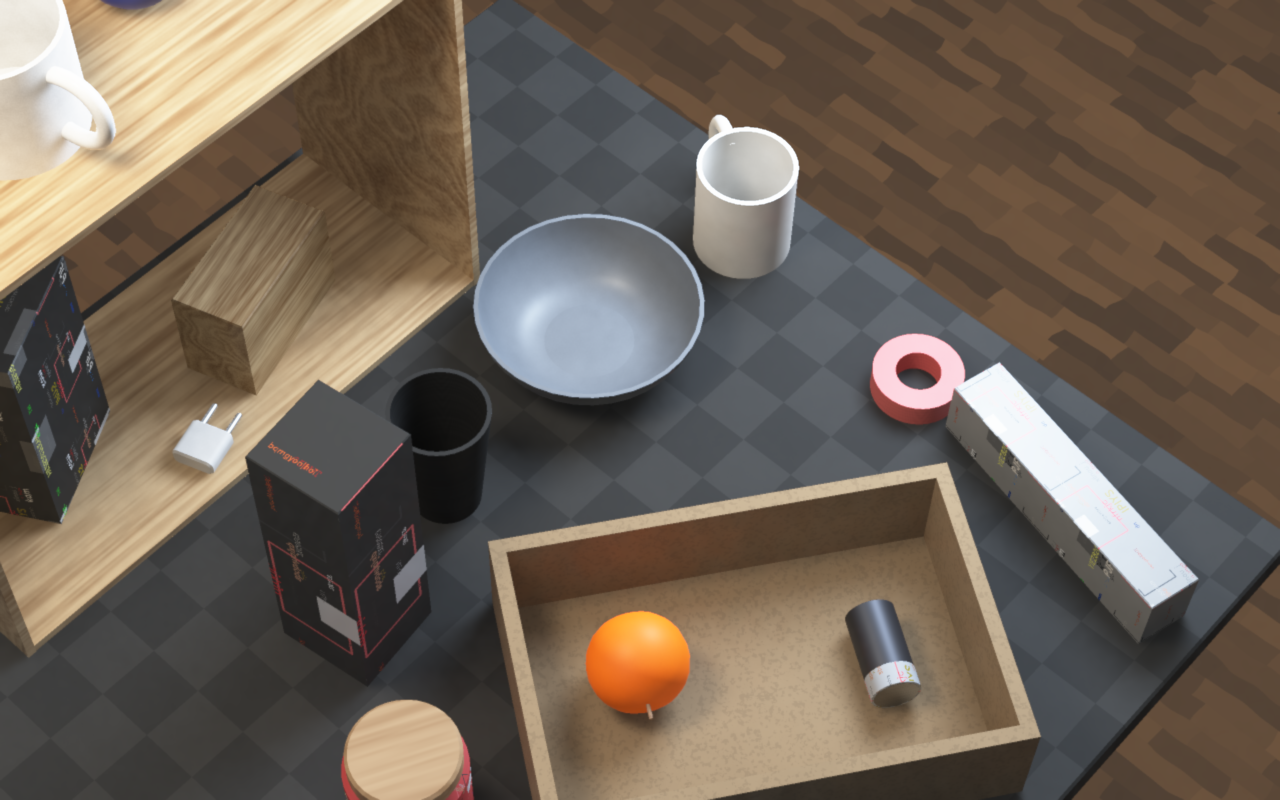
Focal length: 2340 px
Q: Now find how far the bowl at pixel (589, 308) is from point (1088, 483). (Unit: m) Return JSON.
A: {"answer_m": 0.37}
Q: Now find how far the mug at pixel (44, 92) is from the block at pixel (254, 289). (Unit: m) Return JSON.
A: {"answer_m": 0.32}
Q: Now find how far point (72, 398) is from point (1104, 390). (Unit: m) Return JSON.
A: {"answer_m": 1.29}
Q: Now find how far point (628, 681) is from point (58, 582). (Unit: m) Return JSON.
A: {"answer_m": 0.39}
